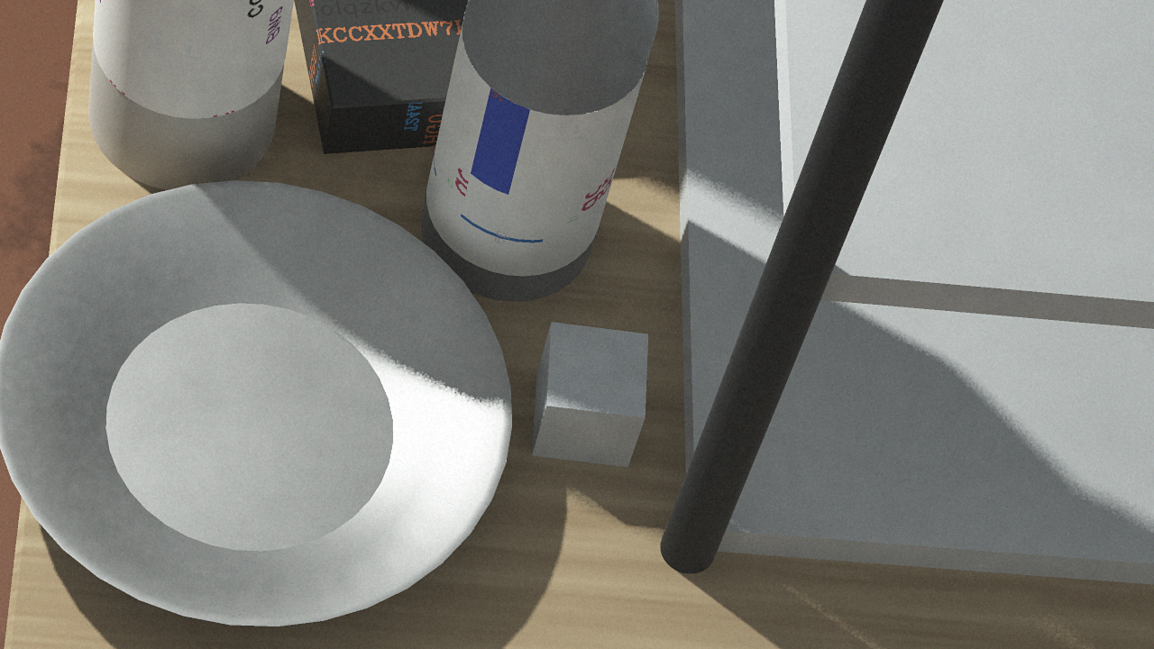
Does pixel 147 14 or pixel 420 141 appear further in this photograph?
pixel 420 141

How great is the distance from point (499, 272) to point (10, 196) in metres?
0.799

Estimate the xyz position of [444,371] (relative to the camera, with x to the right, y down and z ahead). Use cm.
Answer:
(-4.0, 1.4, 102.0)

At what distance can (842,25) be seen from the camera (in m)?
0.934

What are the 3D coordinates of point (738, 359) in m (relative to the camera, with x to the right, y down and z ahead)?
(0.045, 0.010, 0.917)

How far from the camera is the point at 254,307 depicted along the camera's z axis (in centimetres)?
103.2

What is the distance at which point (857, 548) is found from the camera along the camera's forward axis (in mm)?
1016

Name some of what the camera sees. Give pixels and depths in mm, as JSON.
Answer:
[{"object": "plate", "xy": [252, 403], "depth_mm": 1014}]

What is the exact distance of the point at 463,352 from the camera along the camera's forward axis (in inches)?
40.16

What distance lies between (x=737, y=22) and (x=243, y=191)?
18.5 centimetres

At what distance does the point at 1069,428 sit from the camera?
3.434ft

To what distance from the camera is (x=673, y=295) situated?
1.065 m

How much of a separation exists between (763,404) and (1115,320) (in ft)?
0.328

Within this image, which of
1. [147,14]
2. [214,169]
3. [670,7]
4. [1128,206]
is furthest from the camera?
[670,7]

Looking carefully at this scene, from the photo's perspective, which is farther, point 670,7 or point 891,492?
point 670,7

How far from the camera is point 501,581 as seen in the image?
100.0cm

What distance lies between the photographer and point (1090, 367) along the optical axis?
1060 mm

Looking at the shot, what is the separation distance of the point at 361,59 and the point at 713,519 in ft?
0.642
